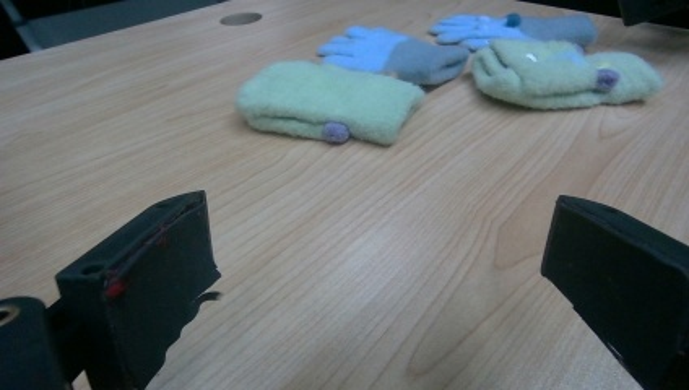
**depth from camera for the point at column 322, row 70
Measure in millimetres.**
247 millimetres

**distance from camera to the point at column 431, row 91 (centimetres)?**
26.2 centimetres

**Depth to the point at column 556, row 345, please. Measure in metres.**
0.122 metres

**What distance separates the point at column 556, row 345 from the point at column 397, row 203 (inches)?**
3.4 inches

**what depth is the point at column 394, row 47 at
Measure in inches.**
11.6 inches

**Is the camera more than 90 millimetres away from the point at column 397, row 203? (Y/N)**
Y

